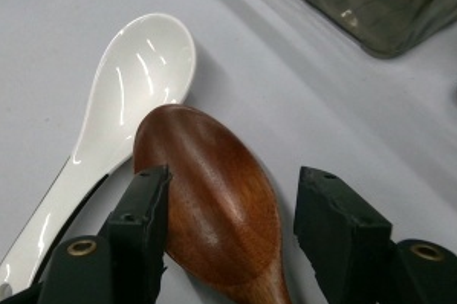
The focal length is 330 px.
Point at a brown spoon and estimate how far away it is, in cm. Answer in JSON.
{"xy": [223, 245], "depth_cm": 9.2}
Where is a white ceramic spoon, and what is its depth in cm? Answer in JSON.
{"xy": [147, 66], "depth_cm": 12.9}
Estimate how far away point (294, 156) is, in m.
0.122
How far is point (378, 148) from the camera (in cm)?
11.9
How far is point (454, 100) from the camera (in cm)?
12.3
